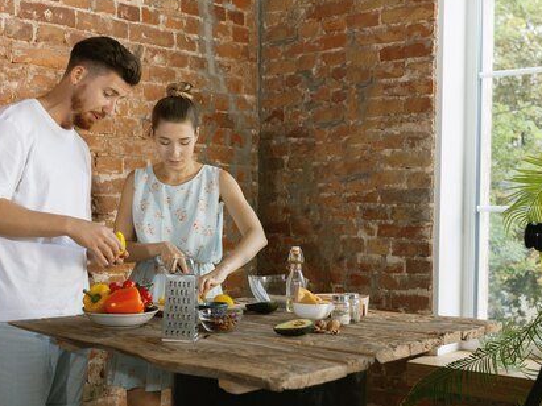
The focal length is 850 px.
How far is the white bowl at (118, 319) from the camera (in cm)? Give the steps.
Opposite edges: (86, 316), (158, 312)
Actual size ≈ 21.9 cm
Size in the image = √((158 - 86)² + (316 - 312)²) = 72 px
Distance from the camera = focal length × actual size / size in the image = 850 × 21.9 / 72 = 258.5 cm
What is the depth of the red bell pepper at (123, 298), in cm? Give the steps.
Opposite edges: (102, 305), (145, 305)
Actual size ≈ 13.1 cm
Size in the image = 145 - 102 = 43 px
Distance from the camera = focal length × actual size / size in the image = 850 × 13.1 / 43 = 259.0 cm
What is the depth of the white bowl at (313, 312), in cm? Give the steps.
Opposite edges: (292, 311), (332, 311)
Actual size ≈ 12.5 cm
Size in the image = 332 - 292 = 40 px
Distance from the camera = focal length × actual size / size in the image = 850 × 12.5 / 40 = 265.6 cm
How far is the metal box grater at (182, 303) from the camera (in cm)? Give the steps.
Opposite edges: (179, 272), (178, 342)
Actual size ≈ 19.8 cm
Size in the image = √((179 - 178)² + (342 - 272)²) = 70 px
Distance from the camera = focal length × actual size / size in the image = 850 × 19.8 / 70 = 240.4 cm
